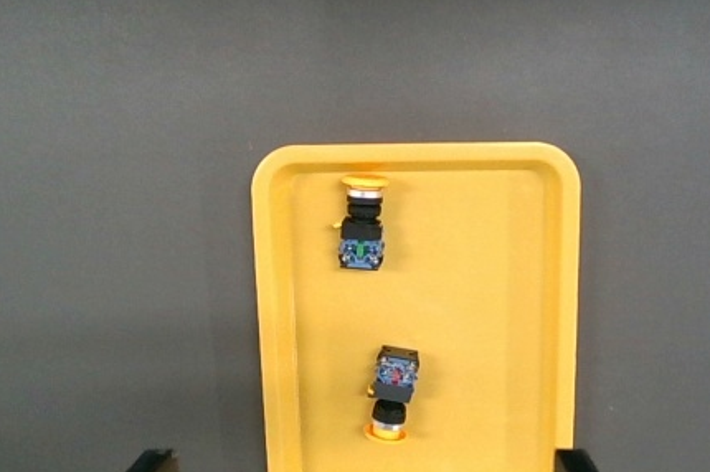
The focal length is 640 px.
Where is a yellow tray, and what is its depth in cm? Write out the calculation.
Pixel: (474, 289)
Edge pixels: (261, 333), (575, 333)
Size in the image = 575 - 261 = 314 px
Actual size ≈ 26.3 cm
Depth = focal length · actual size / size in the image = 640 · 26.3 / 314 = 53.6 cm
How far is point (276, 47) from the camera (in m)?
0.531
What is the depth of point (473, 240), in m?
0.549
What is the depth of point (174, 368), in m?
0.580
